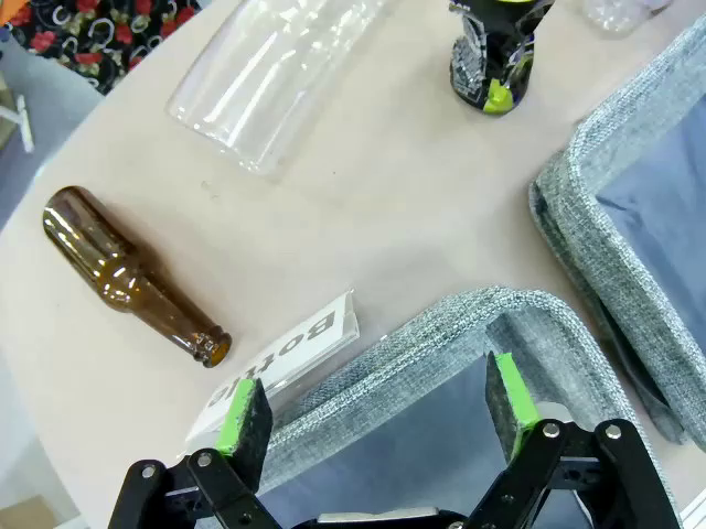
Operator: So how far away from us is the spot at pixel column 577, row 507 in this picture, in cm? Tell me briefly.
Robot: 20.8 centimetres from the camera.
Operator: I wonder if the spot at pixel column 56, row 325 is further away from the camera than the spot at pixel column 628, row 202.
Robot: yes
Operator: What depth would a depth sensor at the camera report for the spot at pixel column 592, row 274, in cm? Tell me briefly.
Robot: The camera is 17.3 centimetres from the spot at pixel column 592, row 274.
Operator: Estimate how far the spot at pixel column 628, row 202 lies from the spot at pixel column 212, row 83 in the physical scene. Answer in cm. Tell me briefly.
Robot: Straight line: 32.0 centimetres.
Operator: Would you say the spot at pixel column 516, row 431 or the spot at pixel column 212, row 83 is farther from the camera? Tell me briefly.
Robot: Farther: the spot at pixel column 212, row 83
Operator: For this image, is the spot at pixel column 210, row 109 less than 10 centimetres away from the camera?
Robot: no
